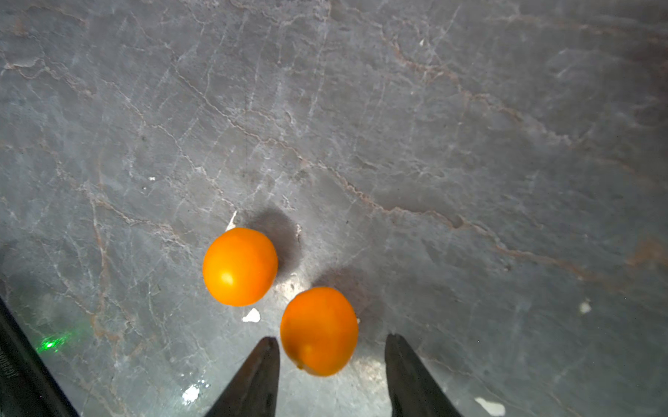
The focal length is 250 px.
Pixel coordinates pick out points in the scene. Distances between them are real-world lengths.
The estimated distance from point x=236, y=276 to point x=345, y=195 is 6 cm.
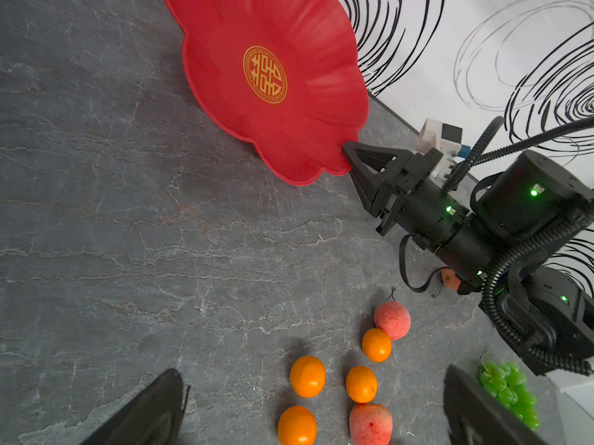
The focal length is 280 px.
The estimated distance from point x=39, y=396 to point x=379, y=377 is 30 cm.
